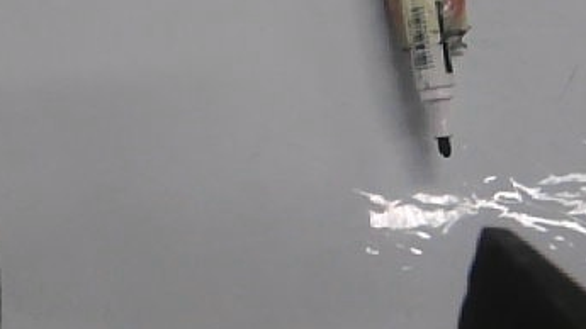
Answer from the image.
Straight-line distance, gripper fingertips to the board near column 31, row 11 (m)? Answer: 0.259
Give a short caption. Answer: An uncapped marker points down over a shiny pale surface.
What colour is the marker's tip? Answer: Black
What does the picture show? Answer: An uncapped marker with a barcode on its side is held over a smooth, glossy grey surface with bright reflections, and a dark object pokes in at the lower right.
